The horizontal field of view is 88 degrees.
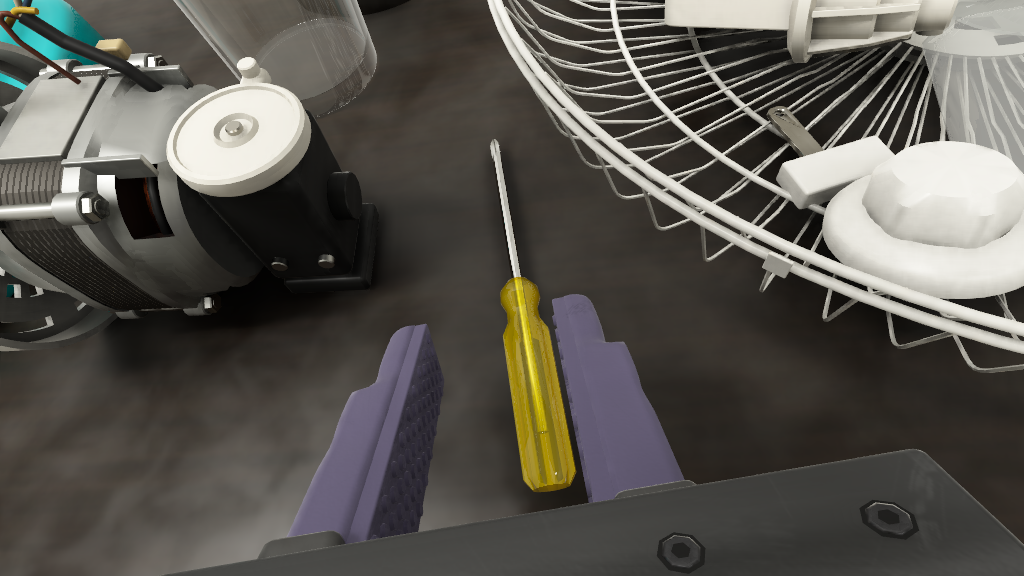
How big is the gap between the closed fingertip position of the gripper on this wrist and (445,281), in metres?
0.073

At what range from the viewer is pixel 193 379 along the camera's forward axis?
21.5 cm

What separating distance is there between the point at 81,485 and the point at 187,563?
0.059 metres

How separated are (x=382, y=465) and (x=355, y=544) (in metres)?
0.033

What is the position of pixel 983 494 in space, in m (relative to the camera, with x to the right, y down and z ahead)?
(0.137, 0.060, 0.155)

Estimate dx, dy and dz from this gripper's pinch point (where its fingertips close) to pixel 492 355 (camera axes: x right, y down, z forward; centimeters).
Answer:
(-0.3, 1.0, 4.8)

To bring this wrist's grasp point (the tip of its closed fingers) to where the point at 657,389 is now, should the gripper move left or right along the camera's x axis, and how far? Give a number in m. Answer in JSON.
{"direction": "right", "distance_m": 0.055}

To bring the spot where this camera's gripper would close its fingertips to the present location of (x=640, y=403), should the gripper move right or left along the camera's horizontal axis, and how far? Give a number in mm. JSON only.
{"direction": "right", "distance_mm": 28}

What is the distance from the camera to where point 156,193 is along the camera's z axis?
0.164m

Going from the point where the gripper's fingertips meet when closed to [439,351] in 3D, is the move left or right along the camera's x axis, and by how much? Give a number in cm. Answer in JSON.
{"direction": "left", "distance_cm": 2.3}

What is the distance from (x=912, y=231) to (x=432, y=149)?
191 mm

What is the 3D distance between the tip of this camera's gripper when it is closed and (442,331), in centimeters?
6.0

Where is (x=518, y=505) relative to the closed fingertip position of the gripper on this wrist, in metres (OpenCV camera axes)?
(0.007, 0.056, 0.021)

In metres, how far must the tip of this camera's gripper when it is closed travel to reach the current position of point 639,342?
0.065

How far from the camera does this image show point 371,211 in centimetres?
23.1

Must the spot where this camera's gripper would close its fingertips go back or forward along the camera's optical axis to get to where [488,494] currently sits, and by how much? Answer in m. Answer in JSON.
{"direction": "forward", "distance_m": 0.024}

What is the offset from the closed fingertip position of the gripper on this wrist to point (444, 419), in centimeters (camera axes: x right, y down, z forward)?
(-2.0, 3.2, 3.9)

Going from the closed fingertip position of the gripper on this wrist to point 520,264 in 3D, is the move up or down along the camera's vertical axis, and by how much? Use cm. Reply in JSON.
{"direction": "up", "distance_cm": 2.5}

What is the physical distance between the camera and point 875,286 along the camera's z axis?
0.121 meters

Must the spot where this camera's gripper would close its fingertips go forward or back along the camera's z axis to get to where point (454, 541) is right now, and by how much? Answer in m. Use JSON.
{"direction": "back", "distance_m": 0.090}
